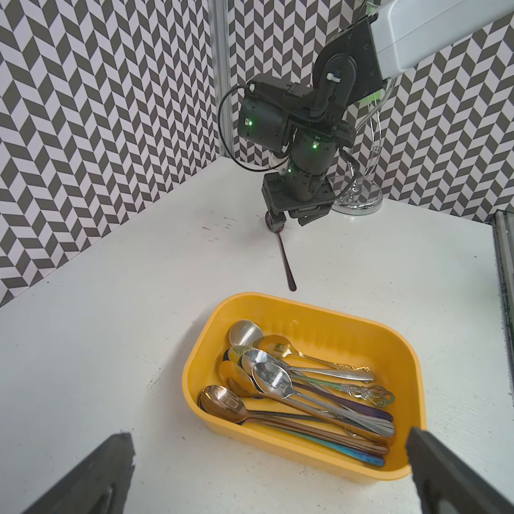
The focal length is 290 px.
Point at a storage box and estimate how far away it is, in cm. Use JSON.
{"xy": [334, 336], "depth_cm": 37.1}
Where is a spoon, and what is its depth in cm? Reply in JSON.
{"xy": [288, 272], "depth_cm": 49.1}
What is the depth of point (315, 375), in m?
0.36
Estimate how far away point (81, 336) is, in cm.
40.7
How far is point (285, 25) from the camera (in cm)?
65.1
